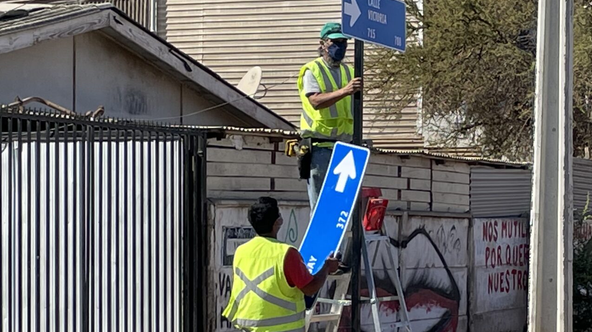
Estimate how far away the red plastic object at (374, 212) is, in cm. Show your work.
Edges: (376, 188), (373, 232)
Actual size ≈ 32.5 cm
Size in pixels = √((376 − 373)² + (232 − 188)²) = 44 px
Focal length ≈ 1360 px
Distance = focal length × actual size ÷ size in pixels = 1360 × 32.5 ÷ 44 = 1004.5 cm
